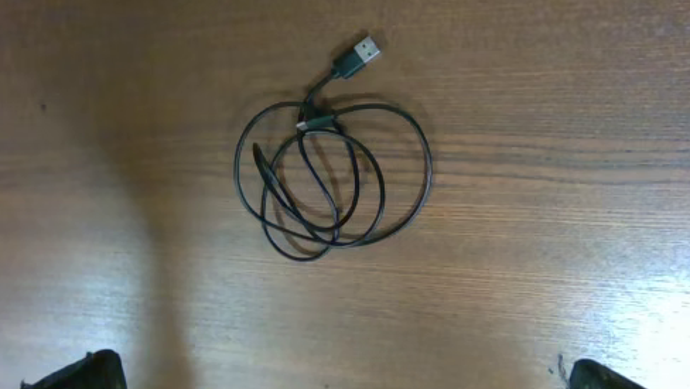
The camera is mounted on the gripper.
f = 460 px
(1) Which lies at a shorter distance from the camera: the spot at pixel (591, 71) or the spot at pixel (453, 222)?
Solution: The spot at pixel (591, 71).
(2) Is the spot at pixel (324, 3) in excess of 14 centimeters from the lens?
Solution: Yes.
(3) What depth would a depth sensor at the camera report for the spot at pixel (115, 328)?
Solution: About 44.6 centimeters.
(4) What's the distance to the spot at pixel (646, 85) from the camera position?
Solution: About 26.6 centimeters.
(5) Could you tell me how far apart the spot at pixel (115, 328) and the spot at pixel (615, 128) really are?
Solution: About 45.9 centimeters.
(6) Tell me how far into the scene the spot at pixel (615, 128) sits, measured from the camera.
Solution: About 27.6 centimeters.
(7) How far is the spot at pixel (324, 3) from the spot at pixel (646, 85)?
Solution: About 20.2 centimeters.
(8) I want to know how far the spot at pixel (55, 68) is from the camera.
Solution: About 37.5 centimeters.
